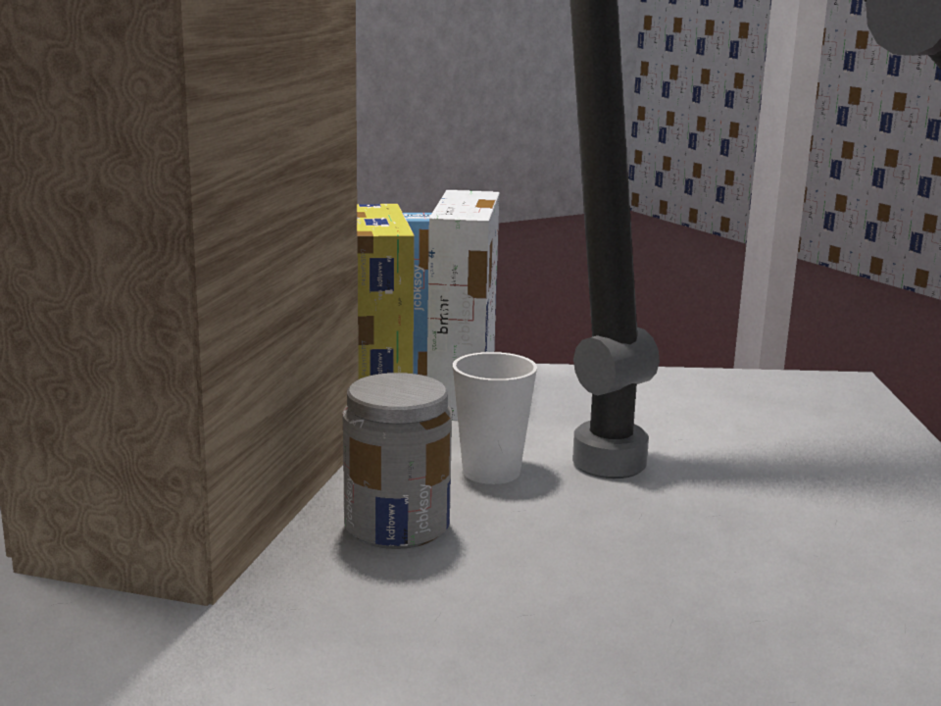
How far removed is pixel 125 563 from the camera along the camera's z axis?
0.84 meters

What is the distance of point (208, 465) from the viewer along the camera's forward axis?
0.81m

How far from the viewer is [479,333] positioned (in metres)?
1.16

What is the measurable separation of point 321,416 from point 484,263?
0.24 meters

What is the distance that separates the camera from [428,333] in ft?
3.82

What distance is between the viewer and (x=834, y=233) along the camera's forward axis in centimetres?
448.9

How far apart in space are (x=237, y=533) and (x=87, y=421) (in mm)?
141

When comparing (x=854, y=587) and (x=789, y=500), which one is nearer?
(x=854, y=587)

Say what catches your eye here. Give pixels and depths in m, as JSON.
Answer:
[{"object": "cup", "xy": [493, 414], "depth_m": 1.017}]

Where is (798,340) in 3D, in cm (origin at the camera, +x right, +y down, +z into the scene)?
(103.5, -3.9, 361.6)

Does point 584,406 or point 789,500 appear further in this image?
point 584,406

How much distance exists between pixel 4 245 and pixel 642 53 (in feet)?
15.80

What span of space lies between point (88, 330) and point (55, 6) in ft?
0.70

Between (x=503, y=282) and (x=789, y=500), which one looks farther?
(x=503, y=282)

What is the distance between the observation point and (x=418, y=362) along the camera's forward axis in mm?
1302

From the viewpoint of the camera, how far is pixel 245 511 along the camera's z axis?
2.876ft

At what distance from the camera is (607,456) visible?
1.05 meters

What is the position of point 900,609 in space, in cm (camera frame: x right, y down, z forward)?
(32.2, 19.2, 85.7)
